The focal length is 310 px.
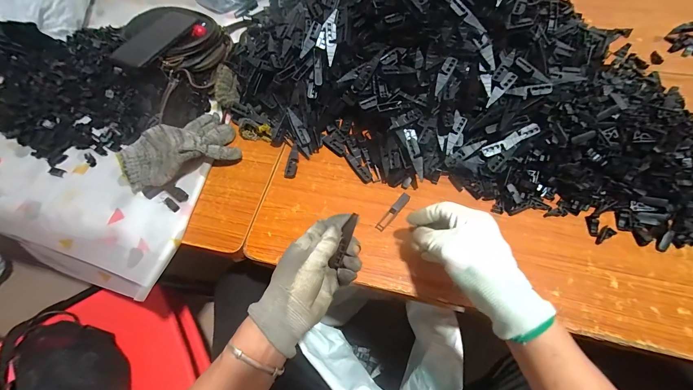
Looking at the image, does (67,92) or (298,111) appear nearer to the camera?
(298,111)

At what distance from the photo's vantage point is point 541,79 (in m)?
0.45

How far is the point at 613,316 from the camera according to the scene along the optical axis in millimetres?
377

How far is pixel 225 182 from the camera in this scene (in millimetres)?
502

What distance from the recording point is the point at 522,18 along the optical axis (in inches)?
18.84

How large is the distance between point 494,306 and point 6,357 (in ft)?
2.36

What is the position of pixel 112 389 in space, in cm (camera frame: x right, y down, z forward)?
(-38.6, 32.1, 50.8)

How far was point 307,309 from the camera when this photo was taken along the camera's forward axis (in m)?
0.32

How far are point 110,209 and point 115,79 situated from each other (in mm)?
300

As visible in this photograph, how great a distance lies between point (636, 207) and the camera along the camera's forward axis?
43.4 cm

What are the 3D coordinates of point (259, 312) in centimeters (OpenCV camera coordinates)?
(-8.7, 11.8, 30.9)

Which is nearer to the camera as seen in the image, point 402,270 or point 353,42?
point 402,270

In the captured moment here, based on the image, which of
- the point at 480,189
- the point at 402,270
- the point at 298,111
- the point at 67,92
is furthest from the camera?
the point at 67,92

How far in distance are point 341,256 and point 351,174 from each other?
0.17 metres

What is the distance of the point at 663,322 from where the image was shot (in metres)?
0.37

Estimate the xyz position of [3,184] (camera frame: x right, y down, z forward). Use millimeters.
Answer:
(-571, -17, 514)

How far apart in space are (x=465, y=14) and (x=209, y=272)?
2.714 feet

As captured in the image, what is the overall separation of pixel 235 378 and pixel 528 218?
426mm

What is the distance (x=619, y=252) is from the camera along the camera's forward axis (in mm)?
416

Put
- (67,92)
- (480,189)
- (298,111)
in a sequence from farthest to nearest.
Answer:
(67,92) > (298,111) > (480,189)

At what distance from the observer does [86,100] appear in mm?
590

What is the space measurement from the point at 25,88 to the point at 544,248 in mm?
982

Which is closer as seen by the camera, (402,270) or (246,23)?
(402,270)
